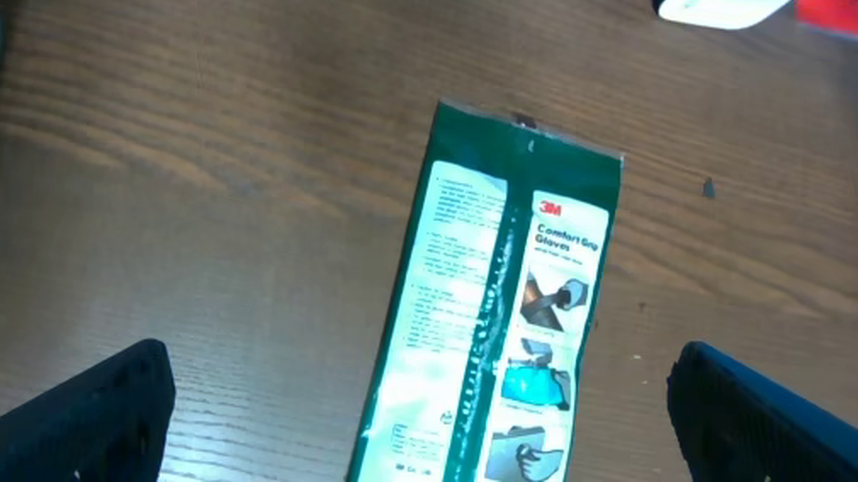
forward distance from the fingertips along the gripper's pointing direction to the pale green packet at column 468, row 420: 17 centimeters
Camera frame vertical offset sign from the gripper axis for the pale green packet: down
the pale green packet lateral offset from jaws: right: 3 centimeters
